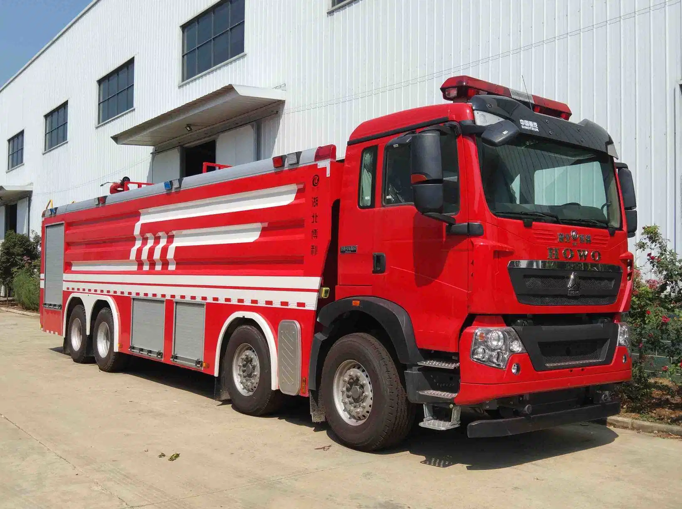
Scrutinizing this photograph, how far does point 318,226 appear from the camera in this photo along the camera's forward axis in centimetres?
689

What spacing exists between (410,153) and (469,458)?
2772mm

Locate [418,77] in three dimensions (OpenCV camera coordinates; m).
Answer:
(1.39, -3.16, 12.27)

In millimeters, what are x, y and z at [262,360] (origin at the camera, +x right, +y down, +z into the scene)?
(-864, 1165, 7559)

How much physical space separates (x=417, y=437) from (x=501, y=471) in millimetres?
1327

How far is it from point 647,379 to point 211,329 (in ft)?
16.9

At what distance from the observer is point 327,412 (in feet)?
21.8

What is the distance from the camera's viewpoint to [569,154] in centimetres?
633

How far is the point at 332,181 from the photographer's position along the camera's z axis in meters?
6.84

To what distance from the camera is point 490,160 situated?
18.6 ft

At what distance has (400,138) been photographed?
6016 millimetres

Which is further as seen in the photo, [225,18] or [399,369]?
[225,18]

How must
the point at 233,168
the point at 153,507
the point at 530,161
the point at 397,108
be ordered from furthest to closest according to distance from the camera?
the point at 397,108 → the point at 233,168 → the point at 530,161 → the point at 153,507

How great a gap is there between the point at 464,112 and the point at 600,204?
5.76 feet

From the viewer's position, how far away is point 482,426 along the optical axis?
5.46 metres

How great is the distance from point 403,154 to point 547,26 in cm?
532

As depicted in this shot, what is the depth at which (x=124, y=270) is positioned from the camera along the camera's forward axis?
10.6 meters

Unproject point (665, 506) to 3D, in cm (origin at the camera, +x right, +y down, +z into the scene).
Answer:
(235, 182, 499)

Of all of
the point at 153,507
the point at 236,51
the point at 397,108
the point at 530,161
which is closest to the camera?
the point at 153,507

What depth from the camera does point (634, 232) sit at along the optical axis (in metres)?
6.71

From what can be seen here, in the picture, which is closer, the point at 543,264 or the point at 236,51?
the point at 543,264

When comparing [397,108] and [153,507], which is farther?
[397,108]

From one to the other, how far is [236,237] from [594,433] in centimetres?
452
